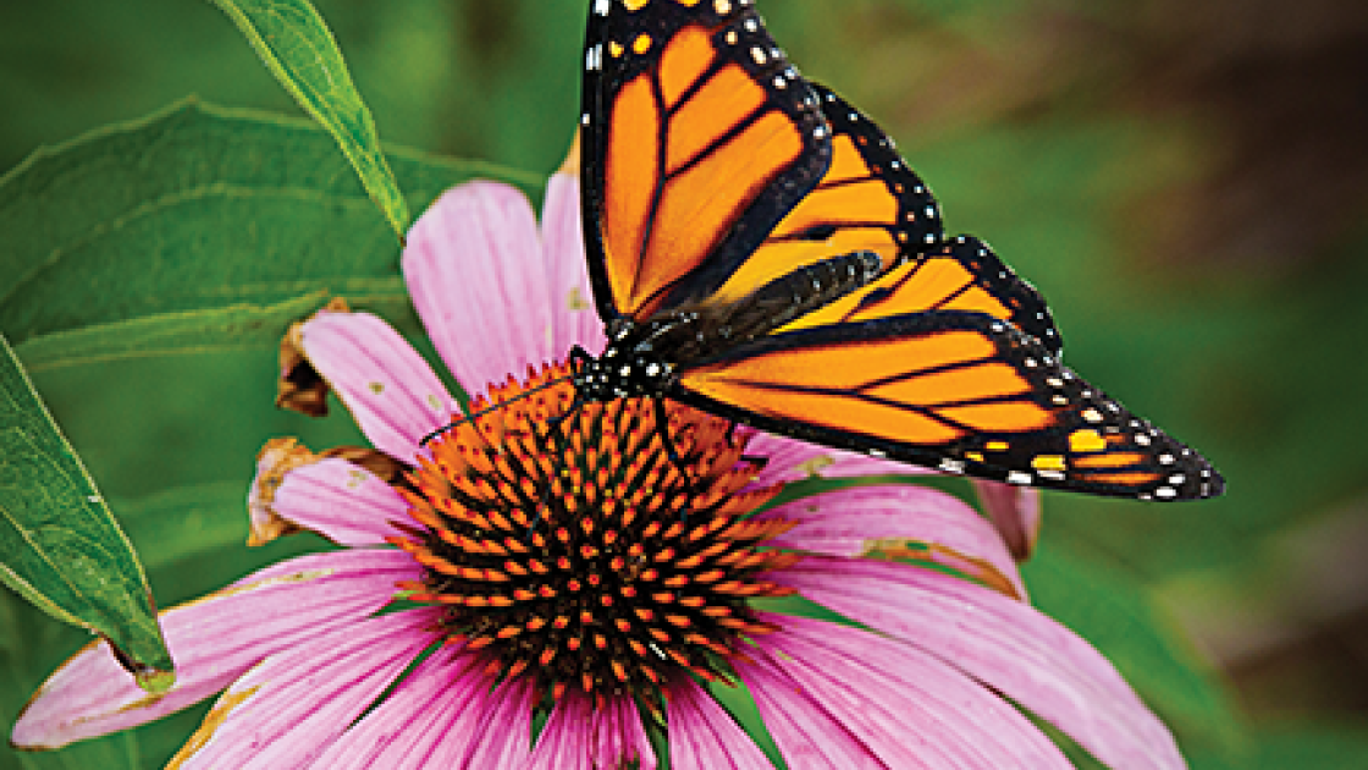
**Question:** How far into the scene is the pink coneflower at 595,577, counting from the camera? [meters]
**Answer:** 0.169 m.

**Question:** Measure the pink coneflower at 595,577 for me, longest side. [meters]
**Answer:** 0.103 m.

